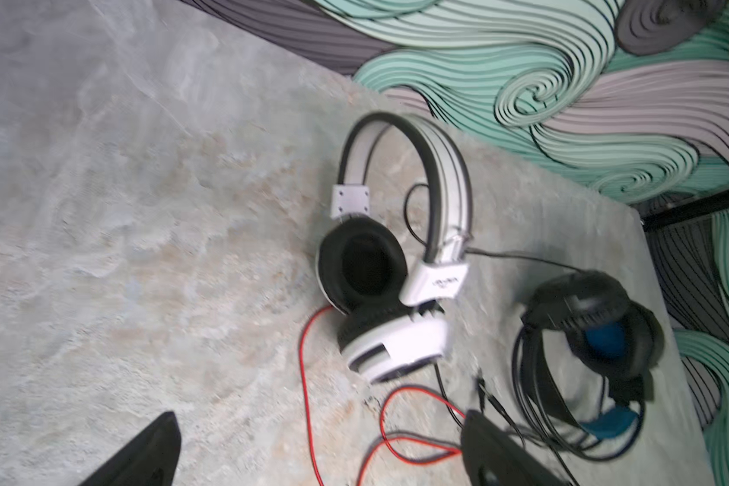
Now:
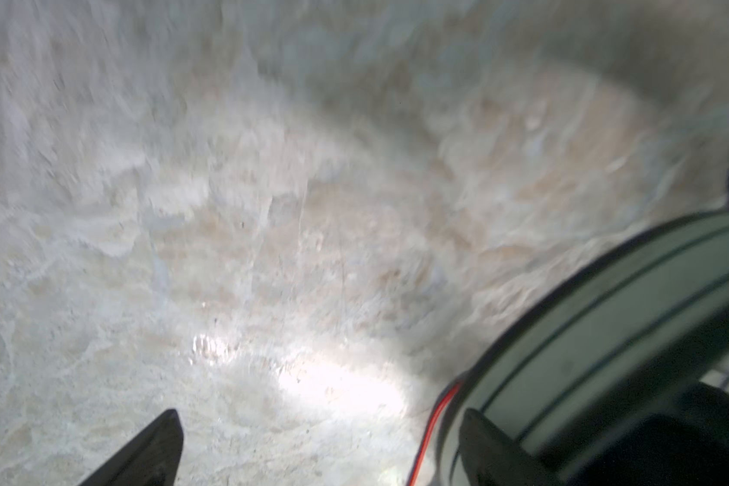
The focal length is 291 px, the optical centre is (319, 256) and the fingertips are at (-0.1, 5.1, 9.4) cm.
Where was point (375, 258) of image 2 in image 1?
[268, 266]
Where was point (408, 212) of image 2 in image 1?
[280, 242]
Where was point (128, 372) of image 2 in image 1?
[92, 367]
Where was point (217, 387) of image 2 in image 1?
[167, 369]
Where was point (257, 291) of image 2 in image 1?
[199, 291]
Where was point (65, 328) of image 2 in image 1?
[43, 335]
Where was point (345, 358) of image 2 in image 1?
[259, 330]
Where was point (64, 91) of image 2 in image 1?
[88, 190]
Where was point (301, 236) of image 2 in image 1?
[225, 256]
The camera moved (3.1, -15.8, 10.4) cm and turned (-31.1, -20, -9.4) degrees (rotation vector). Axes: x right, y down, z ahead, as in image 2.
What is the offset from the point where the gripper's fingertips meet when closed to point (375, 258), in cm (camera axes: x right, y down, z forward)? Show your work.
Same point in image 1: (268, 266)
Lens distortion: small
Without the rotation = (268, 266) rotated by (31.1, 20, 9.4) degrees = (387, 92)
Shift in y = 92 - 258 = -166 px
Pixels from centre = 92 - 256 = -164 px
Depth = (focal length * move down - pixels from centre * move ahead) / shift = (291 * (-15.8) - (-164) * 10.4) / (-166) = (-4597.8 - (-1705.6)) / (-166) = -2892.2 / (-166) = 17.4 cm
Right of the camera = (x - centre x) * depth / focal length = (375 - 319) * 17.4 / 291 = 3.3 cm
Down from the camera = (y - centre y) * depth / focal length = (258 - 256) * 17.4 / 291 = 0.1 cm
From the fingertips = (right, down, depth) - fingertips = (3.3, 0.1, 17.4) - (-0.1, 5.1, 9.4) = (3.4, -5.0, 8.0) cm
Between the fingers? no
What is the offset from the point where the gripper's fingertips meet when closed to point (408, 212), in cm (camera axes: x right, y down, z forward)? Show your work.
Same point in image 1: (280, 242)
Lens distortion: small
Without the rotation = (280, 242) rotated by (31.1, 20, 9.4) degrees = (407, 59)
Shift in y = 59 - 212 = -153 px
Pixels from centre = 59 - 256 = -197 px
Depth = (focal length * move down - pixels from centre * move ahead) / shift = (291 * (-15.8) - (-197) * 10.4) / (-153) = (-4597.8 - (-2048.8)) / (-153) = -2549 / (-153) = 16.7 cm
Right of the camera = (x - centre x) * depth / focal length = (408 - 319) * 16.7 / 291 = 5.1 cm
Down from the camera = (y - centre y) * depth / focal length = (212 - 256) * 16.7 / 291 = -2.5 cm
From the fingertips = (right, down, depth) - fingertips = (5.1, -2.5, 16.7) - (-0.1, 5.1, 9.4) = (5.2, -7.6, 7.3) cm
Between the fingers? no
